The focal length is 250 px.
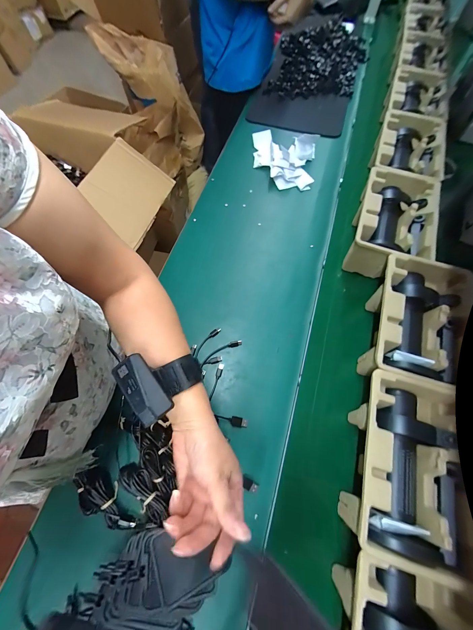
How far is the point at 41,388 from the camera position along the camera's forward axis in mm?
193

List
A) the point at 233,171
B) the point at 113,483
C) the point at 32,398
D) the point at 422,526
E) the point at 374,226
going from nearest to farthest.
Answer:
1. the point at 32,398
2. the point at 422,526
3. the point at 113,483
4. the point at 374,226
5. the point at 233,171

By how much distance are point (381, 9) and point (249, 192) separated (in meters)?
1.388

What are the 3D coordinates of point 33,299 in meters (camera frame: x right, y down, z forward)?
(-0.145, -0.011, 0.178)

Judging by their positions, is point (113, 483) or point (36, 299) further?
point (113, 483)

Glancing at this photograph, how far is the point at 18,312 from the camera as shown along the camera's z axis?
163 millimetres

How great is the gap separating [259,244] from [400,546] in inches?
21.94

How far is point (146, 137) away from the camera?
1098 millimetres

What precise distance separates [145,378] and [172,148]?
42.40 inches

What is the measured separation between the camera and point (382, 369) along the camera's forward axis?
38.2 centimetres

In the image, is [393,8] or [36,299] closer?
[36,299]

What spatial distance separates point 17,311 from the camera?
163mm

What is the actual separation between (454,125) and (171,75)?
47.60 inches

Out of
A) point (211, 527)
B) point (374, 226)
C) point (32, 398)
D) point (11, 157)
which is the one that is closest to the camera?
point (11, 157)

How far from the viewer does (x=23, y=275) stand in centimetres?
17.0

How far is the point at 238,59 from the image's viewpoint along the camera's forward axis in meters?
0.754

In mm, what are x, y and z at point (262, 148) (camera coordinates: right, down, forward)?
(75, -478, 713)

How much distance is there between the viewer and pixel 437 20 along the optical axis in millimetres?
882

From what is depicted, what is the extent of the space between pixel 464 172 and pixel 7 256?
1.194 metres

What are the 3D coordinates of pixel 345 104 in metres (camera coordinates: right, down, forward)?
(0.360, -0.700, 0.825)

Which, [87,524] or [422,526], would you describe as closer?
[422,526]

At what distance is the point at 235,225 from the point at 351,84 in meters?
0.719

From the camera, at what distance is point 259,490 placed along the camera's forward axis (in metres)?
0.411
